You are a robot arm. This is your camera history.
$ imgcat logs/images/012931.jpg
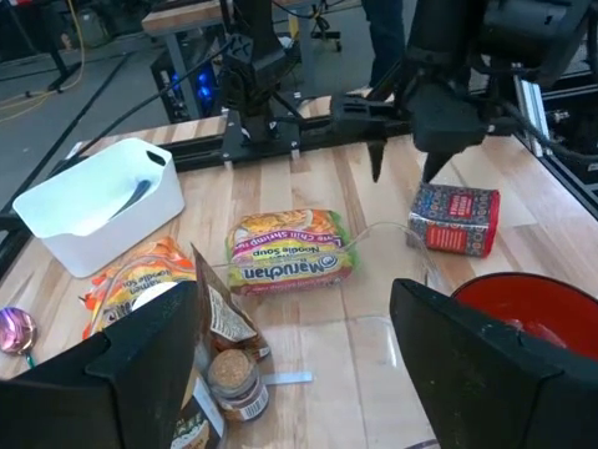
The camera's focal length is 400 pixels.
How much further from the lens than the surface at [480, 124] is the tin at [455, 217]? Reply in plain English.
6.4 cm more distance.

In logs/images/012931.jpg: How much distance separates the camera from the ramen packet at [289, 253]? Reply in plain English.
Around 41.8 cm.

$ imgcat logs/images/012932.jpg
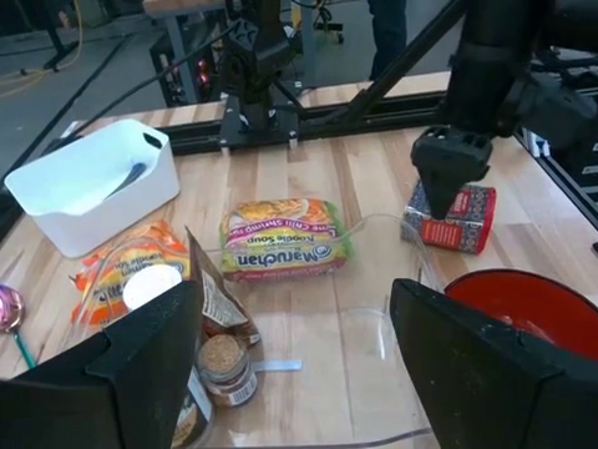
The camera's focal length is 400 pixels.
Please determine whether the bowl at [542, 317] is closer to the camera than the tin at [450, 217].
Yes

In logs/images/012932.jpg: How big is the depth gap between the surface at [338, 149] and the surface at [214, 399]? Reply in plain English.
30.2 cm behind.

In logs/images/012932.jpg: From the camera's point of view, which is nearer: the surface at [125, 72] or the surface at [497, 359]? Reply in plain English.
The surface at [497, 359] is nearer the lens.

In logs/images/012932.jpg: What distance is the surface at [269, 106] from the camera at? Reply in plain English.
Its depth is about 61.3 cm.

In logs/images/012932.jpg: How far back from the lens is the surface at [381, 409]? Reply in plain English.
Its depth is about 32.0 cm.

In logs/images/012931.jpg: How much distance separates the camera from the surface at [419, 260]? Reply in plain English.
The surface at [419, 260] sits about 44.2 cm away.

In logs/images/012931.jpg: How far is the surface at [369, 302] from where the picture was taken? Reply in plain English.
About 40.7 cm from the camera.

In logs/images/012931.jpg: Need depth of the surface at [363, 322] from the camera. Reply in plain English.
Maybe 39.1 cm.

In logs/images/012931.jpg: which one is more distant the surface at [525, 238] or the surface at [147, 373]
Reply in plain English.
I'd go with the surface at [525, 238].

